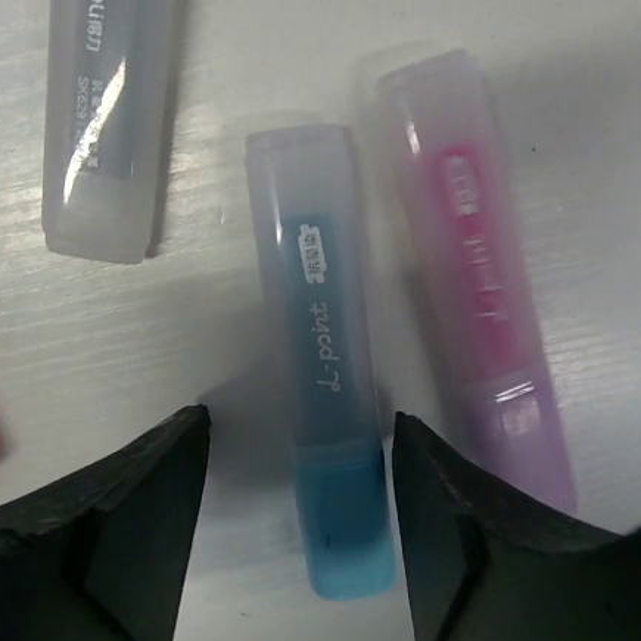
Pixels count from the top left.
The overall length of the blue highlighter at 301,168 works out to 12 cm.
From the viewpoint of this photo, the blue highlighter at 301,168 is 13 cm away.
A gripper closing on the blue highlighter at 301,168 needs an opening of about 2 cm.
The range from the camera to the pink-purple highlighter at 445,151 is 14 cm.
